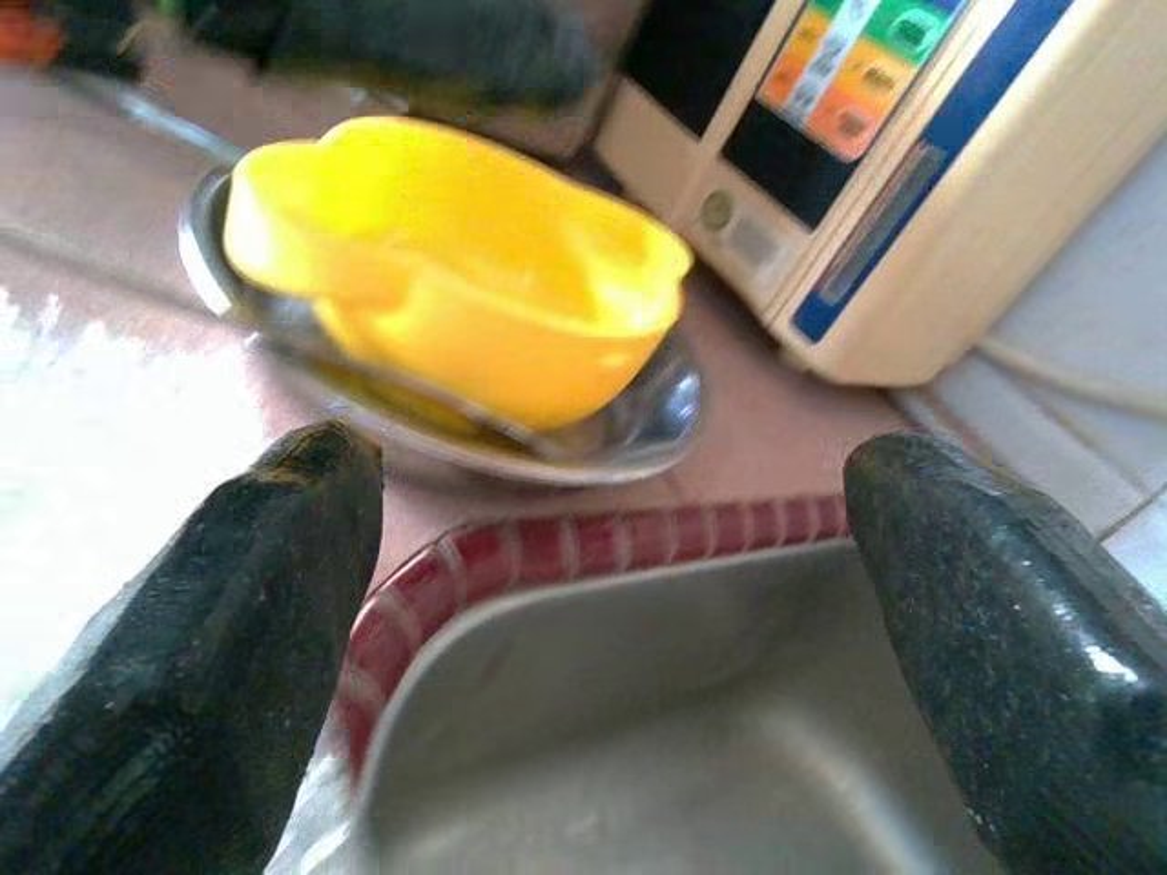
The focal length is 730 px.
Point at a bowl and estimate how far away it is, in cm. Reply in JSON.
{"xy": [496, 274], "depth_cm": 25.4}
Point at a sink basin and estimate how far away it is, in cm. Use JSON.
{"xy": [706, 715], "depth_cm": 36.2}
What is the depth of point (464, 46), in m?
0.135
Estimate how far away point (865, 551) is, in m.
0.095
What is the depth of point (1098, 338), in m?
0.379
